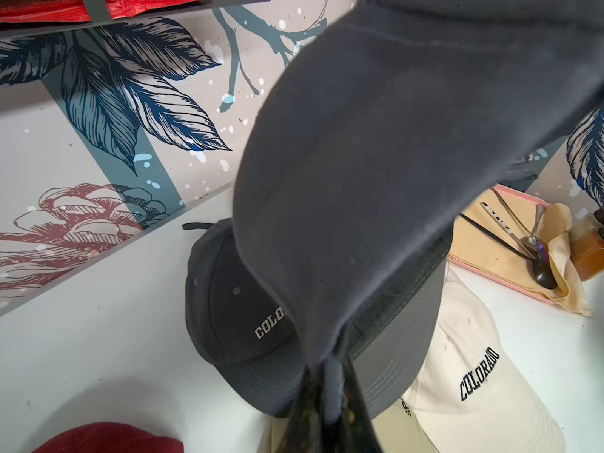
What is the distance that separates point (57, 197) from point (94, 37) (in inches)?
8.97

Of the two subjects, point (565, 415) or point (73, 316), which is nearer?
point (565, 415)

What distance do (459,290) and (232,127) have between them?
1.724 feet

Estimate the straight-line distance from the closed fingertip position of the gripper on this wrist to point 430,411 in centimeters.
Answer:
30.6

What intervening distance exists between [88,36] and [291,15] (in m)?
0.363

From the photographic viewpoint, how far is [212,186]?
0.609 meters

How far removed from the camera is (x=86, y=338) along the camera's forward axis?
386mm

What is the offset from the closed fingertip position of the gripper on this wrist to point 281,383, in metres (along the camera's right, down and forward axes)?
(-0.032, 0.131, 0.221)

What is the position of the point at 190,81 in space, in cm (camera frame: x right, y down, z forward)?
(-19.9, -24.4, 47.3)

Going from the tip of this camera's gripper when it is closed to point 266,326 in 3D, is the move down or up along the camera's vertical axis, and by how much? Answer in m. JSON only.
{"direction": "down", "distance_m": 0.066}

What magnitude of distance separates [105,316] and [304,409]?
0.447 meters

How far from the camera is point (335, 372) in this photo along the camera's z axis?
7.9 cm

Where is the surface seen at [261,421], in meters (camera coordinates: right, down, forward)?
(-0.048, 0.223, 0.322)

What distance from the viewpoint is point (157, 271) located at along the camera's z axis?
45.1 cm

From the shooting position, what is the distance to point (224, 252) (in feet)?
1.056

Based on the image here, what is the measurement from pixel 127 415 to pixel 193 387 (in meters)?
0.072

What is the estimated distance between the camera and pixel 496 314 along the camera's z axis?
15.53 inches

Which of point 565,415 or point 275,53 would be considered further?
point 275,53

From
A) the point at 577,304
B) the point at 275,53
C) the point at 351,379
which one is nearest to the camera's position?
the point at 351,379

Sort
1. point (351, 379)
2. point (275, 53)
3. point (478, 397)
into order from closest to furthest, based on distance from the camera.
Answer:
point (351, 379) < point (478, 397) < point (275, 53)

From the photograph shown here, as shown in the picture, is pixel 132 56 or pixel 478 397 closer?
pixel 478 397

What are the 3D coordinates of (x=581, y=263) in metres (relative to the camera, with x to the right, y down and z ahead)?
(0.488, 0.061, 0.403)

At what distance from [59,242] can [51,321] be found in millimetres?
123

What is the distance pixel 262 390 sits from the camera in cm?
31.6

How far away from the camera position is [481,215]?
517mm

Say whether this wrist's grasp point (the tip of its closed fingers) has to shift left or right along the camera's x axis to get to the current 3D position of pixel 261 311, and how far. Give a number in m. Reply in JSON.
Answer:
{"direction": "left", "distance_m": 0.056}

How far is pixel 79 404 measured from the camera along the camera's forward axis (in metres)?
0.336
